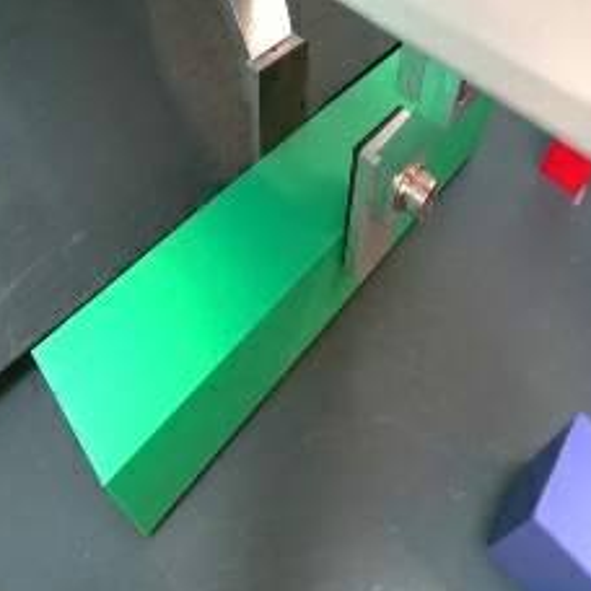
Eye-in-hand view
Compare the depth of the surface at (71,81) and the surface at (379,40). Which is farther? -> surface at (379,40)
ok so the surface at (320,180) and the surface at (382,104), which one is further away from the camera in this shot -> surface at (382,104)
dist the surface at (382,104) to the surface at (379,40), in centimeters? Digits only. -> 7.0
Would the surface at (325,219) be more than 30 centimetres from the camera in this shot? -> nope
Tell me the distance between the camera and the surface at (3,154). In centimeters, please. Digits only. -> 13.4
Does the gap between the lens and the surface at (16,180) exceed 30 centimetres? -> nope
